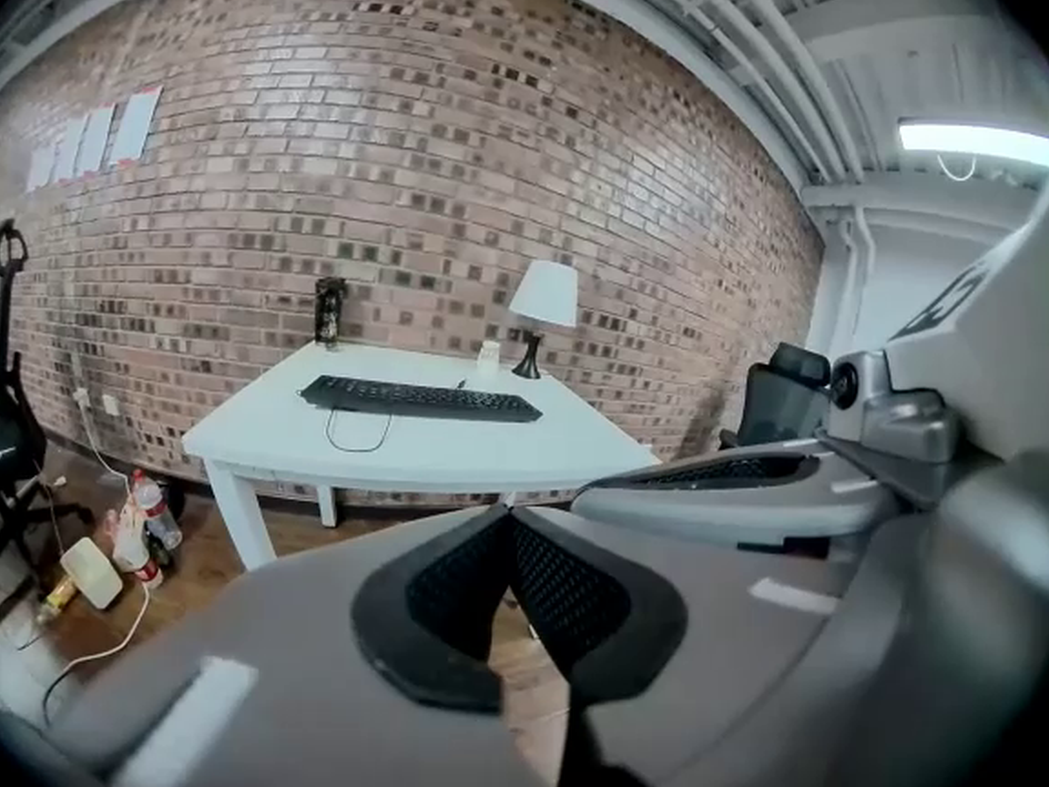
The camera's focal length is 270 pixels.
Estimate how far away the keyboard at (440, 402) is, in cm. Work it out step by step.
Physical span ≈ 44.7 cm
Edge pixels: (303, 389), (539, 412)
Apparent span = sqrt((539 - 303)^2 + (412 - 389)^2) = 237 px
Distance = focal length * physical span / apparent span = 270 * 44.7 / 237 = 50.9 cm
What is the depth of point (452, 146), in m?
0.71
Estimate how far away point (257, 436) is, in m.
0.30
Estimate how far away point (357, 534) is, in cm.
94.8
